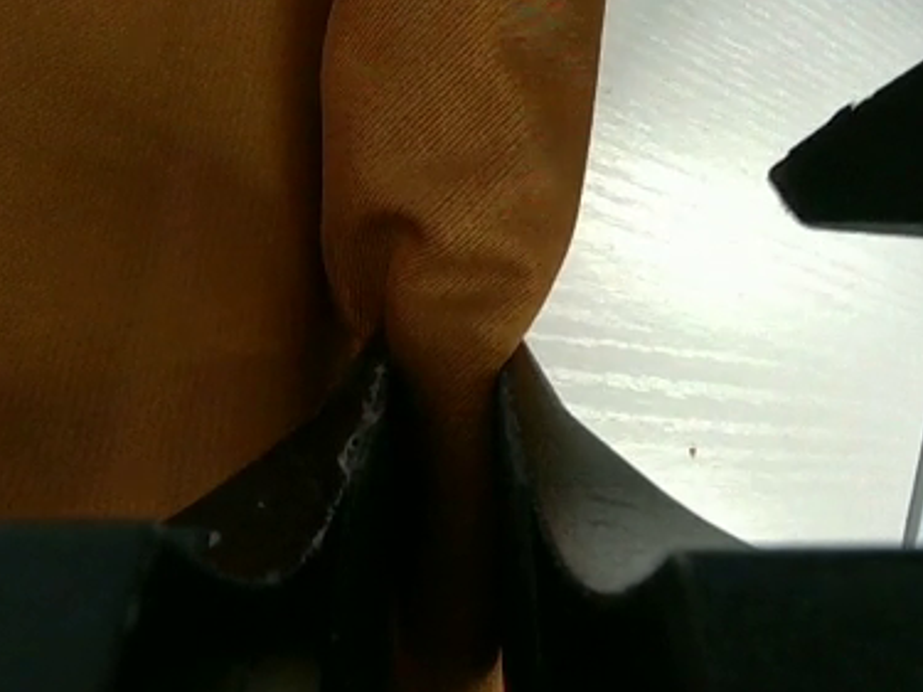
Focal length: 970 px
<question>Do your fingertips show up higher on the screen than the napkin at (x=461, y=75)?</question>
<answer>no</answer>
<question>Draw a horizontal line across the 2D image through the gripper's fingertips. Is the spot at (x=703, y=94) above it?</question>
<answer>yes</answer>
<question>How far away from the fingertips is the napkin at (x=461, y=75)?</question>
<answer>0.046 m</answer>
